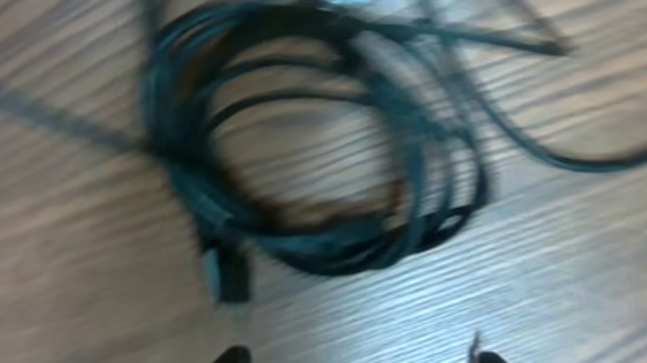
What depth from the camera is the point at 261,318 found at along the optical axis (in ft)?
0.790

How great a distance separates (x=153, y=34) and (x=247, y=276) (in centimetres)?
10.6

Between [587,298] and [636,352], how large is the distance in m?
0.044

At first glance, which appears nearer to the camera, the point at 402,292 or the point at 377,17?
the point at 377,17

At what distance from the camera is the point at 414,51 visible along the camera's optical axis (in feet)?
0.683

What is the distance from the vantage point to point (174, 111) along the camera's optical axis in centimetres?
21.2

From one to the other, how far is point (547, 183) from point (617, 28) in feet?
0.230

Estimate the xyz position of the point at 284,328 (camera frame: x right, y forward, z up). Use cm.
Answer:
(-1.7, 24.2, -6.7)

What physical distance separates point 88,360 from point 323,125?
0.151 m

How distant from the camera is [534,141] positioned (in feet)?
0.719

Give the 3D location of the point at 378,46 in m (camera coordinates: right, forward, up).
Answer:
(0.022, 0.208, 0.053)

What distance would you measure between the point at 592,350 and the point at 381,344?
10.7 centimetres

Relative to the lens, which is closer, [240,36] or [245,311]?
[240,36]

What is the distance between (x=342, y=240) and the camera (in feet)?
0.746

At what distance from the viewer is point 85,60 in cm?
20.8

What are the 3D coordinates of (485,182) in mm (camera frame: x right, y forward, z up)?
(71, 224, 0)

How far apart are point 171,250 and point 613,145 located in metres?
0.197

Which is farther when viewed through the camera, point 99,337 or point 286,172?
point 99,337

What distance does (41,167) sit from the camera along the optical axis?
0.721 feet

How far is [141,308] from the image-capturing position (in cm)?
23.8

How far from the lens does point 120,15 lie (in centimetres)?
20.4
